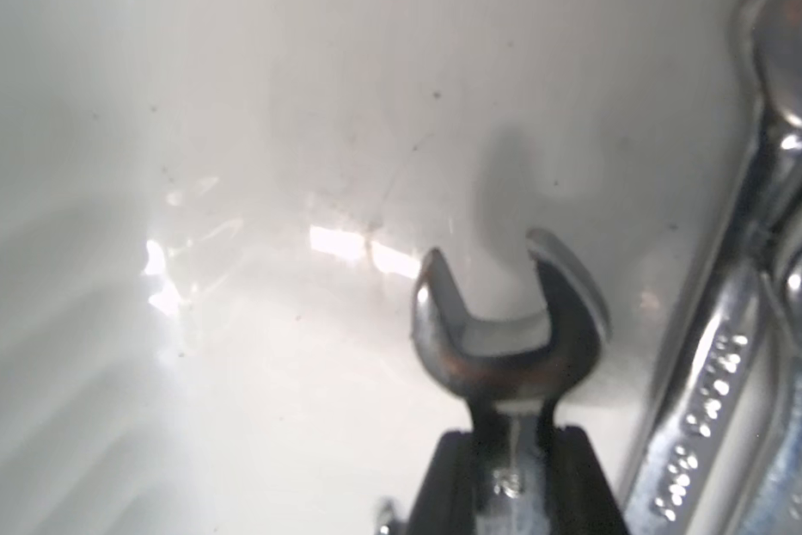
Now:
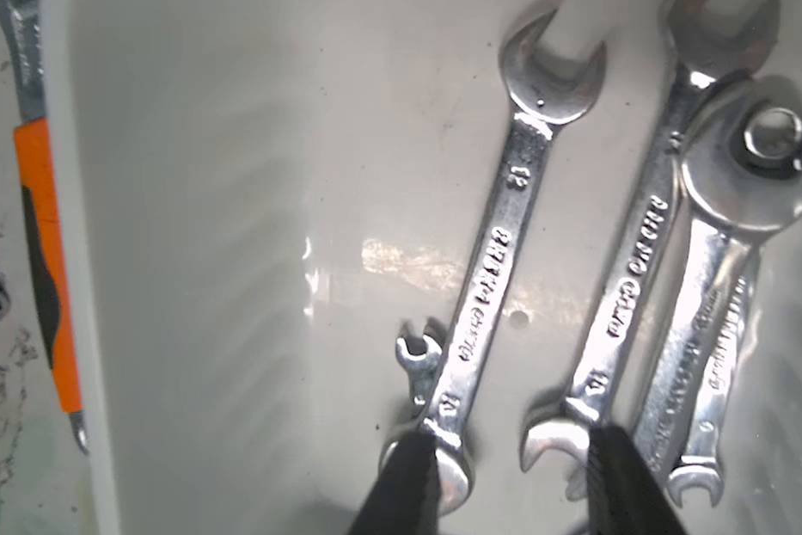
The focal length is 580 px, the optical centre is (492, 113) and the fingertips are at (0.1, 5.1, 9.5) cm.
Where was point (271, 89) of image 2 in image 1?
[67, 185]
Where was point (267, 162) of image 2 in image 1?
[70, 303]
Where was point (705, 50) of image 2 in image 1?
out of view
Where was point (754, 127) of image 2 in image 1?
out of view
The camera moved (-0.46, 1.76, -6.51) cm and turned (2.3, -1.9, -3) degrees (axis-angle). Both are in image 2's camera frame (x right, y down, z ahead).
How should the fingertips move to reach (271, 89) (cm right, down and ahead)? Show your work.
Same point in image 1: (67, 185)
Lens distortion: small
With the camera's turn undone = (67, 185) rotated by (-2.3, 1.9, 3) degrees = (90, 185)
Shift in x = 90 - 271 = -181 px
Pixels from centre = 90 - 492 = -402 px
Depth = (focal length * move right - pixels from centre * move ahead) / shift = (580 * (-0.46) - (-402) * (-6.51)) / (-181) = (-266.8 - 2617.02) / (-181) = -2883.82 / (-181) = 15.9 cm
Right of the camera = (x - centre x) * depth / focal length = (271 - 492) * 15.9 / 580 = -6.1 cm
Down from the camera = (y - centre y) * depth / focal length = (89 - 113) * 15.9 / 580 = -0.7 cm
Offset = (right, down, depth) - fingertips = (-6.1, -0.7, 15.9) - (0.1, 5.1, 9.5) = (-6.2, -5.8, 6.4) cm
Between the fingers? no
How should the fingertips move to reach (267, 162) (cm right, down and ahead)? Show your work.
Same point in image 1: (70, 303)
Lens distortion: small
With the camera's turn undone = (70, 303) rotated by (-2.3, 1.9, 3) degrees = (84, 303)
Shift in x = 84 - 267 = -183 px
Pixels from centre = 84 - 492 = -408 px
Depth = (focal length * move right - pixels from centre * move ahead) / shift = (580 * (-0.46) - (-408) * (-6.51)) / (-183) = (-266.8 - 2656.08) / (-183) = -2922.88 / (-183) = 16.0 cm
Right of the camera = (x - centre x) * depth / focal length = (267 - 492) * 16.0 / 580 = -6.2 cm
Down from the camera = (y - centre y) * depth / focal length = (162 - 113) * 16.0 / 580 = 1.4 cm
Offset = (right, down, depth) - fingertips = (-6.2, 1.4, 16.0) - (0.1, 5.1, 9.5) = (-6.3, -3.7, 6.5) cm
Between the fingers? no
